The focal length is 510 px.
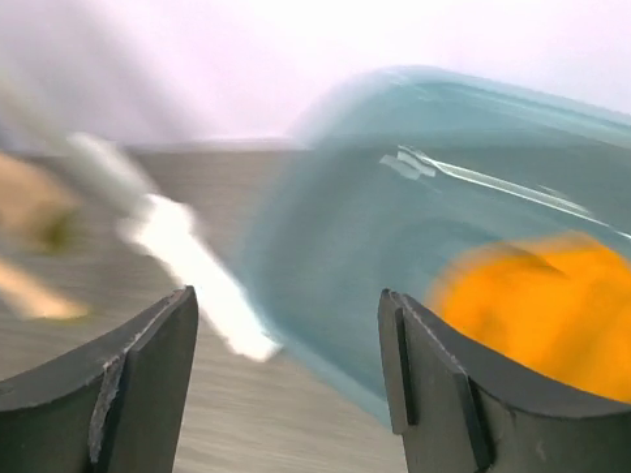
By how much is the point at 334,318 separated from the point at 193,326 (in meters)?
0.28

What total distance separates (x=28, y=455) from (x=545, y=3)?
1.281 ft

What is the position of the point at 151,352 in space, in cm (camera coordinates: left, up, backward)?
(3.4, -2.4, -10.5)

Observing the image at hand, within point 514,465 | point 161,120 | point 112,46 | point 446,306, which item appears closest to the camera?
point 514,465

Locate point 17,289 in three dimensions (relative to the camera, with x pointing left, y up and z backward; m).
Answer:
(0.200, -0.036, -0.333)

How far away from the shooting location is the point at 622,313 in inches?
12.43

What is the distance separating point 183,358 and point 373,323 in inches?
11.32

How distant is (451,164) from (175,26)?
26.6 centimetres

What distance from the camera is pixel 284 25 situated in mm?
410

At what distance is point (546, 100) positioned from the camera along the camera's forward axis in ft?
1.36

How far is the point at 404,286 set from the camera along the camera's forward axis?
1.374 feet

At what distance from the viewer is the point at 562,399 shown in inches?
2.90

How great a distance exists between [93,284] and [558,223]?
446 millimetres

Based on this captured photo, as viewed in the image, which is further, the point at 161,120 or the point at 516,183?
the point at 161,120

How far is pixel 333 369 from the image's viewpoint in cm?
40.3

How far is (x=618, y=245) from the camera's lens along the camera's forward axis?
14.95 inches

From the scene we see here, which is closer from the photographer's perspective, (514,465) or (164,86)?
(514,465)

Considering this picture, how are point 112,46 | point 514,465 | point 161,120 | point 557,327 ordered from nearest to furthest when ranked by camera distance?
point 514,465
point 557,327
point 112,46
point 161,120

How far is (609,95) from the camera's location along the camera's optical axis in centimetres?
39.8

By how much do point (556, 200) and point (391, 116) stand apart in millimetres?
146

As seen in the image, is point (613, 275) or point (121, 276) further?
point (121, 276)

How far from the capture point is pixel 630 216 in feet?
1.24

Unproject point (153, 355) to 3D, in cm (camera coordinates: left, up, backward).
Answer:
(3.4, -2.5, -10.6)
